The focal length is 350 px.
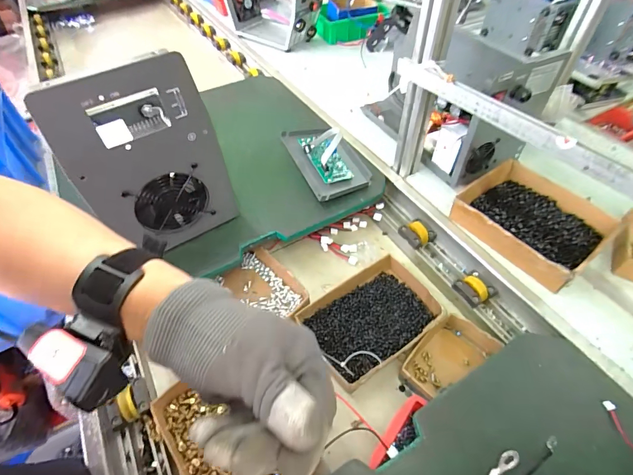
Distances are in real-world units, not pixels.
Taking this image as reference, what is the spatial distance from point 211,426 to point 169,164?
0.427 metres

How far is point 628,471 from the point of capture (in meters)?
0.403

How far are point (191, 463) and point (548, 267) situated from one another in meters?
0.584

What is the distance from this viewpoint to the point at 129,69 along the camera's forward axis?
42.1cm

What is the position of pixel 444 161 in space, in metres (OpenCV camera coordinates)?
(0.265, -0.158, 0.727)

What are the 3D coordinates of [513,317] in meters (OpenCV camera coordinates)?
(0.330, 0.134, 0.591)

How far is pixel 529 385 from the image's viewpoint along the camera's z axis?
1.544ft

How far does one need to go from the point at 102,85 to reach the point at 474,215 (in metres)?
0.584

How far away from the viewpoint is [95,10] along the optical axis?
68.56 inches

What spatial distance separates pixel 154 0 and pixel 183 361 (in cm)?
200.2

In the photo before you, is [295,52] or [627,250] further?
[295,52]

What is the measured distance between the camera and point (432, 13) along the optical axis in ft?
1.762

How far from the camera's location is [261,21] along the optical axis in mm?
1301

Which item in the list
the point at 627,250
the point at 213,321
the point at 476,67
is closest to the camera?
the point at 213,321

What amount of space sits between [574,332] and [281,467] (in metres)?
0.531

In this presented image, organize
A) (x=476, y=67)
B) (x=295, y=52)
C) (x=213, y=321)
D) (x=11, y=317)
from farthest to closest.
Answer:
(x=295, y=52), (x=476, y=67), (x=11, y=317), (x=213, y=321)

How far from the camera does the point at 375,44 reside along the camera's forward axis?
1175mm

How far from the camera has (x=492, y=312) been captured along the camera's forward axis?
2.009 feet

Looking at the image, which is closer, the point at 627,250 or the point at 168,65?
the point at 168,65

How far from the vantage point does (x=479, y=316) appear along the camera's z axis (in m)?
0.602

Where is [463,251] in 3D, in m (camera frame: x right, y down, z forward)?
(0.273, 0.026, 0.654)

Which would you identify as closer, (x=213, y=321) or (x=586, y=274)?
(x=213, y=321)

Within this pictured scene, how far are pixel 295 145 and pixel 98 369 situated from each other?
653 millimetres
